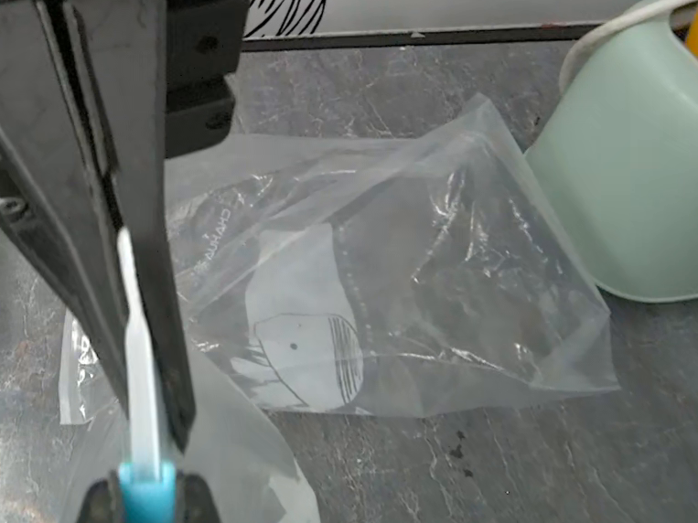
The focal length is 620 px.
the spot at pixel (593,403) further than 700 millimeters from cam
No.
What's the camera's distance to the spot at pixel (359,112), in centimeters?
57.0 centimeters.
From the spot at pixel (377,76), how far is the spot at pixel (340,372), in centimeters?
27.1 centimeters.
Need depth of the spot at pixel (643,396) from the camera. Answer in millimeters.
491 millimeters.
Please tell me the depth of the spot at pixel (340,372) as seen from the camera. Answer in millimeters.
458 millimeters.
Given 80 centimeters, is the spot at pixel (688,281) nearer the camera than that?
Yes.
